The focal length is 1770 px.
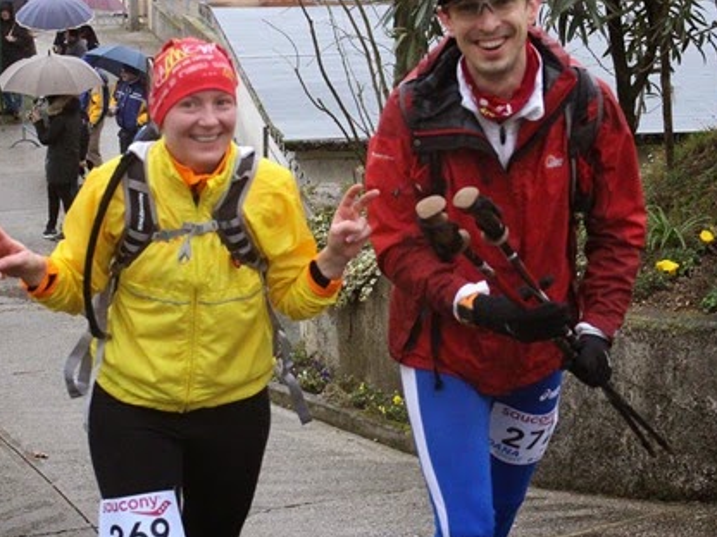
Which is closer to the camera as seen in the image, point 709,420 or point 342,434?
point 709,420

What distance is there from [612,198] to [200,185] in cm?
118

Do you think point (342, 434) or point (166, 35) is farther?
point (166, 35)

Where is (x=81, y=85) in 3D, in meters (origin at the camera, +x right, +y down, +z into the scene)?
(-2.61, -1.73, 16.72)

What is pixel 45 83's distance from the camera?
656 inches

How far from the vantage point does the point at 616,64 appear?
30.4ft

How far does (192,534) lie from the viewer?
5.07m

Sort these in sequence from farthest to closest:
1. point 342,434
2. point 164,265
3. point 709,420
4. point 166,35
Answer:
point 166,35, point 342,434, point 709,420, point 164,265

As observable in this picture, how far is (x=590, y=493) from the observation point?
7.44 m

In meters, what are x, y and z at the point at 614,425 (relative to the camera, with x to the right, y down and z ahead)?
(1.06, 0.65, 7.32)

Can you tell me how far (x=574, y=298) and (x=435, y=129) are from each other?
706mm

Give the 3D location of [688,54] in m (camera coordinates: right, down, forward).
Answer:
(3.23, -2.10, 17.25)

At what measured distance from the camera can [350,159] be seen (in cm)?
1383

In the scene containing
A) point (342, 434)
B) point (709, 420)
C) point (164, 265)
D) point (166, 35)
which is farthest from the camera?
point (166, 35)

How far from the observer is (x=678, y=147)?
393 inches

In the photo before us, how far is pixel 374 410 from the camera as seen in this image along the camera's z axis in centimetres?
911

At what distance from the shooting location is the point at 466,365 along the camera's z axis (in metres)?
5.02

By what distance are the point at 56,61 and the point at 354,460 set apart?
30.9ft

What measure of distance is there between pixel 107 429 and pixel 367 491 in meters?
3.05

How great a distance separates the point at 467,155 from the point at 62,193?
38.5 feet

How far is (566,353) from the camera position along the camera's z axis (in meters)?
4.97

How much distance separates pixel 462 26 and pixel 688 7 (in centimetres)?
390

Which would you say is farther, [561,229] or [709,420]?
[709,420]
